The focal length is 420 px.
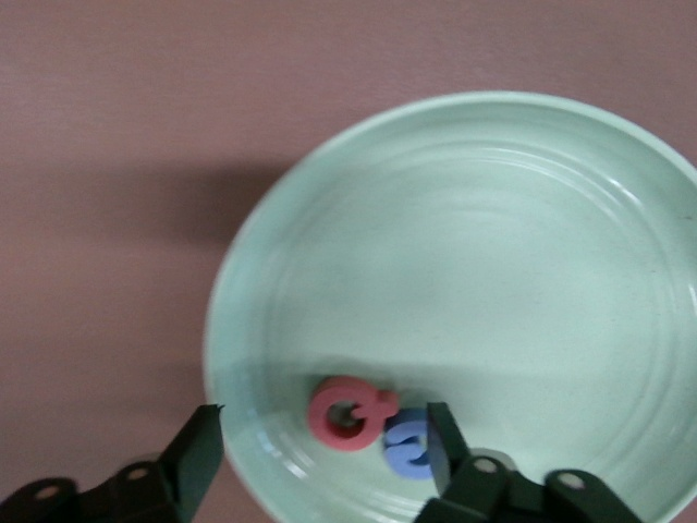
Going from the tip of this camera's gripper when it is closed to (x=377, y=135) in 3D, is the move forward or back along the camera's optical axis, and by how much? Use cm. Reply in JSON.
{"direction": "back", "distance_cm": 2.6}

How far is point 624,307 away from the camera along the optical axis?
0.164m

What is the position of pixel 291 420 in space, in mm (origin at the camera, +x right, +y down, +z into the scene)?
(-26, 67, 181)

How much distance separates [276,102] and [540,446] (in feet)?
0.585

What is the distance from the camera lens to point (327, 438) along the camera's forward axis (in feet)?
0.582

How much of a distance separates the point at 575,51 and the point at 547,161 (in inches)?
1.56

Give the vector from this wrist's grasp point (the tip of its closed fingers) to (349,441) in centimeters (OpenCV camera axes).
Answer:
(1.0, 1.6, 1.3)

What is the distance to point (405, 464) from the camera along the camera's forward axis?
17.9cm

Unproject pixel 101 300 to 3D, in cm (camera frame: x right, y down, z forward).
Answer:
(-10.5, 1.6, 17.7)

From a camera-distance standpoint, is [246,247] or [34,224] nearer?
[246,247]

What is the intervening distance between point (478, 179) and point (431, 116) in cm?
3.3

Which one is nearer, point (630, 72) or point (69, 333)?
point (630, 72)

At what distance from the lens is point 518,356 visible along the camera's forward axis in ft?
0.566

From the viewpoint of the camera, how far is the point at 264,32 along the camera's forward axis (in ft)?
0.490

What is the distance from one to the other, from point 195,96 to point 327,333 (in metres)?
0.104

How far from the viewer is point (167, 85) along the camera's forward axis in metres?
0.155

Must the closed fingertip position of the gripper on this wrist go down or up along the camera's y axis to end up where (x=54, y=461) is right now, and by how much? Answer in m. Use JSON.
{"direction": "down", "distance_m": 0.034}

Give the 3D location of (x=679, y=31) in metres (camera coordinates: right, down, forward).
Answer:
(0.113, -0.080, 0.145)

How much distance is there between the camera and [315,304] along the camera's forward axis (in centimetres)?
17.0

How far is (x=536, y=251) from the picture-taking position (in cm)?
16.1

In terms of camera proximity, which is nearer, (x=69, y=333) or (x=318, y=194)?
(x=318, y=194)

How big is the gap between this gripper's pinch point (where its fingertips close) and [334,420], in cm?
1.9

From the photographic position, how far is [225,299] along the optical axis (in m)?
0.152

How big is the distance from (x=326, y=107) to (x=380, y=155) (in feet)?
0.094
